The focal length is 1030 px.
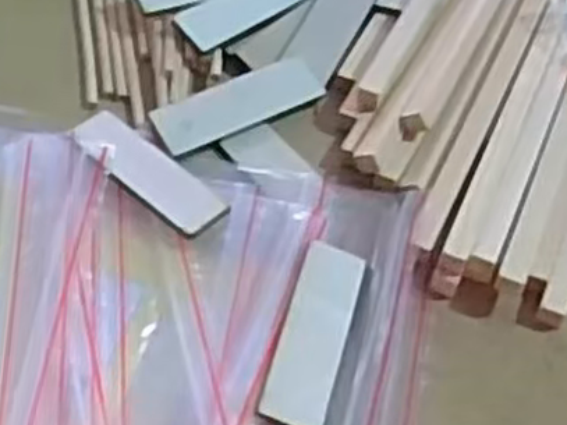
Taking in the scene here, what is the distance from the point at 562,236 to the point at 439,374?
7.8 cm

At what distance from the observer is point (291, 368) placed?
382 millimetres

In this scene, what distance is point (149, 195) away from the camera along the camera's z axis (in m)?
0.42

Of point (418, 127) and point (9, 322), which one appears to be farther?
point (418, 127)

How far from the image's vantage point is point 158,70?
1.554ft

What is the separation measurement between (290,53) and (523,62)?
0.10 metres

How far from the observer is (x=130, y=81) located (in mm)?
476

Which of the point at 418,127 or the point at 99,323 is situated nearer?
the point at 99,323

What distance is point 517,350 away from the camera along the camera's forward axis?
402 millimetres

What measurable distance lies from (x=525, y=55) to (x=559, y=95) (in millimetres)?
26

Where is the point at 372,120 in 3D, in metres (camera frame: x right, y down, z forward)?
(0.038, -0.040, 0.451)

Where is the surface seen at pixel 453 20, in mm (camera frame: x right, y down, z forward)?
(77, -88, 482)

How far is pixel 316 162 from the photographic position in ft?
1.47

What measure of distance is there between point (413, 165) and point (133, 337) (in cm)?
14.1

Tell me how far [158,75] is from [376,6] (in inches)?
4.44

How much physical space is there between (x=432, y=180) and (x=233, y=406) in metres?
0.13

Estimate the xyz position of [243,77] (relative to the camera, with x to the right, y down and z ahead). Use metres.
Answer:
(-0.019, -0.062, 0.475)

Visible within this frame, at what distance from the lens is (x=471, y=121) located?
44.9 centimetres

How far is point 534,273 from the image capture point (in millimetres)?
406

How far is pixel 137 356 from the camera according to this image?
0.38 metres
